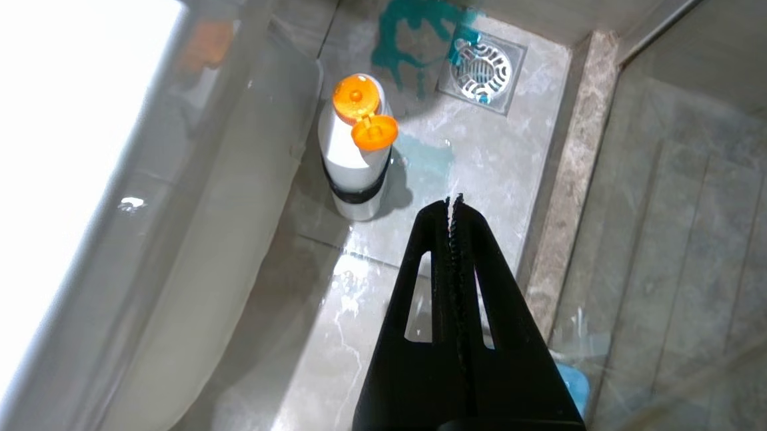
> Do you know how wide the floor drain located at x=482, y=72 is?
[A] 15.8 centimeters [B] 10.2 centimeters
B
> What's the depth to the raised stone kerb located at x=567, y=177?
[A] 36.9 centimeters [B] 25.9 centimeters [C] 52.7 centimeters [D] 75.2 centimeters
C
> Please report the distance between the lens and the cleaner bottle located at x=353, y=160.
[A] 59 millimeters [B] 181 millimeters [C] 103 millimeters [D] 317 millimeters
D
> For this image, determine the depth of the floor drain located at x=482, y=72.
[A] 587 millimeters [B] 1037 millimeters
A
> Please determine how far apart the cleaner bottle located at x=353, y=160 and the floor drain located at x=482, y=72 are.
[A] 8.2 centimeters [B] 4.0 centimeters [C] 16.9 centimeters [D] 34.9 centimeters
D
